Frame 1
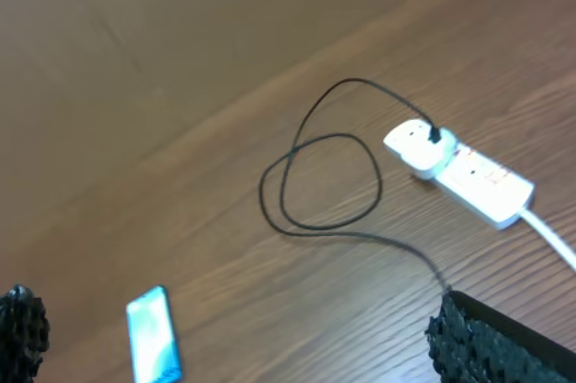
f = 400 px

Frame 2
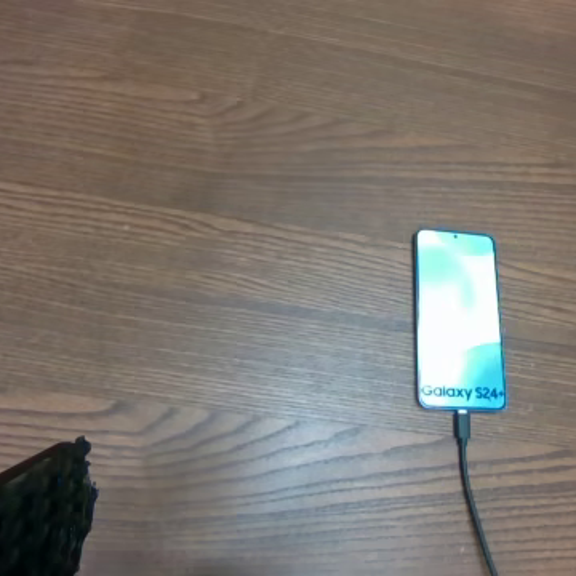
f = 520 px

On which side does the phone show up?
right
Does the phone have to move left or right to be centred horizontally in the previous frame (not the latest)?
right
